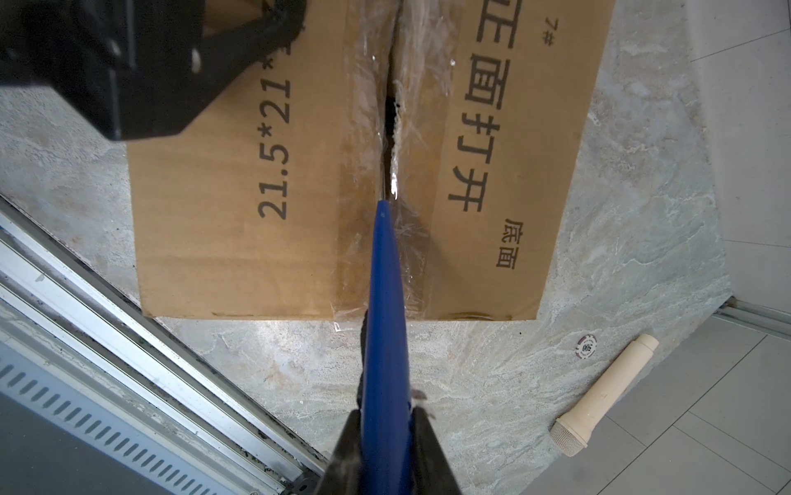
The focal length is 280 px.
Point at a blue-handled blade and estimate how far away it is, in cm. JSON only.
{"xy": [385, 440], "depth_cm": 6.9}
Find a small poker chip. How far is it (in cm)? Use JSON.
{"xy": [586, 346], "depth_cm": 45.6}
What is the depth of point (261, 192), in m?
0.126
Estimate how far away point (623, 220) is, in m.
0.413
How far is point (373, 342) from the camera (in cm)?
8.3
